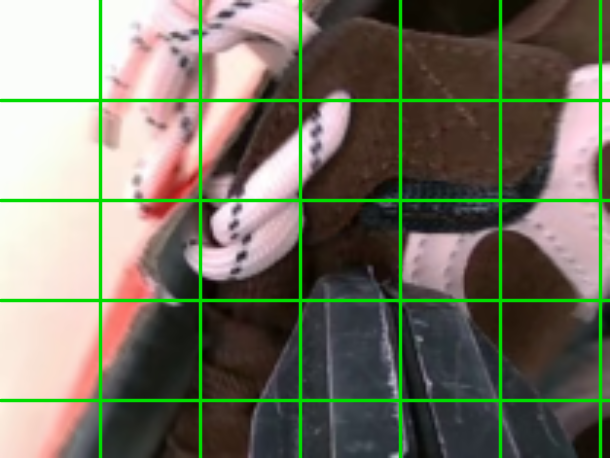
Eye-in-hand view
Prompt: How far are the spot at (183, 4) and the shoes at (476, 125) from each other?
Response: 0.04 m

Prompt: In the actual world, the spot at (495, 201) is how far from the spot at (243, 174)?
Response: 0.04 m

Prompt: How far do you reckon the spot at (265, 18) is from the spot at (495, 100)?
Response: 0.03 m

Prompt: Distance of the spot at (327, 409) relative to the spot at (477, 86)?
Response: 0.05 m

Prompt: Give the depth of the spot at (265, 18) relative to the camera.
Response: 0.09 m

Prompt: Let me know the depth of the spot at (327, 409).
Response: 0.07 m

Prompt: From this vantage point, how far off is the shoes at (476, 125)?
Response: 0.10 m

